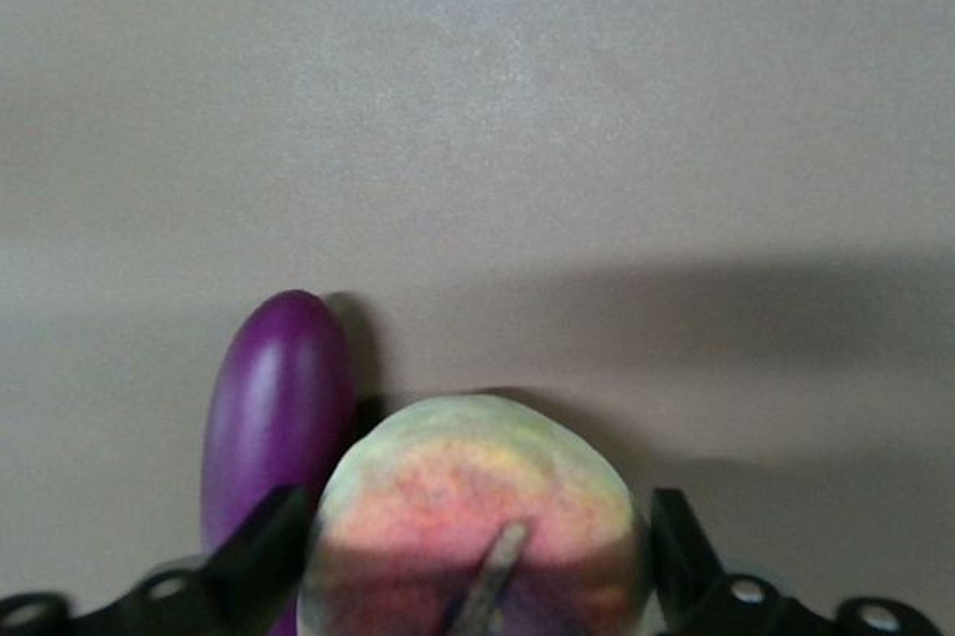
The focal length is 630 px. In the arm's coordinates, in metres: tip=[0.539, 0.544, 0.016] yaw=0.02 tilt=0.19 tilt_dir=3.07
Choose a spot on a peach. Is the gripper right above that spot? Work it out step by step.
Peach: at (475, 534)
Going straight down, the gripper lands at: (483, 506)
Gap right in the picture ≈ 0.007 m
Gap up in the picture ≈ 0.011 m (measured in the arm's xy plane; from this camera angle, the point appears below the landing spot)
Picture right, in the arm's axes = (cos(yaw), sin(yaw)) = (cos(0.02), sin(0.02)) = (1.000, 0.020)
Picture up, in the arm's axes = (-sin(yaw), cos(yaw)) = (-0.020, 1.000)
Move = gap right × picture right + gap up × picture up = 0.007 × (1.000, 0.020) + 0.011 × (-0.020, 1.000) = (0.007, 0.011) m
Goal = tip + move = (0.539, 0.544) + (0.007, 0.011) = (0.546, 0.555) m
Distance to move = √(0.007² + 0.011²) = 0.013 m
Lined up (within 0.02 m)? 0.013 < 0.02, so yes
